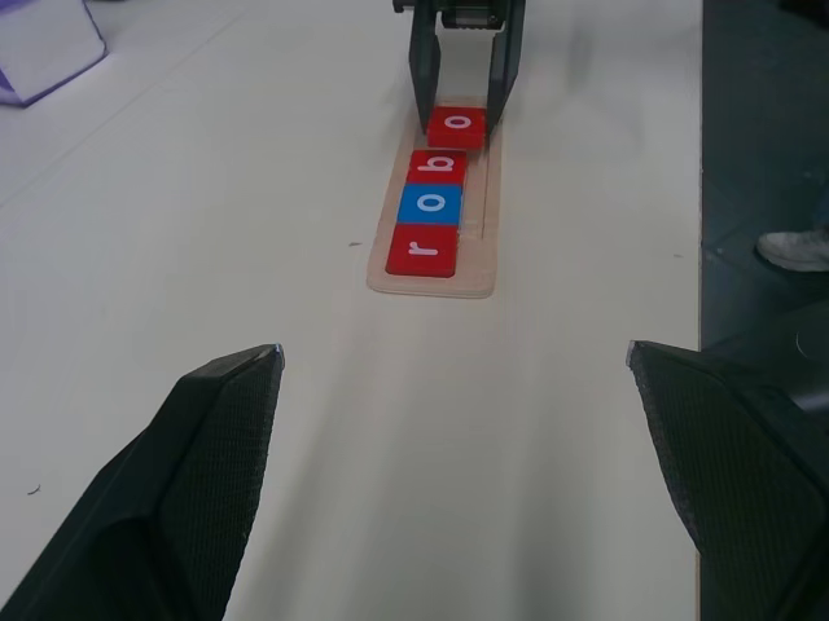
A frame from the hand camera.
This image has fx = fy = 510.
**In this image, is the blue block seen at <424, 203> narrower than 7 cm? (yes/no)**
yes

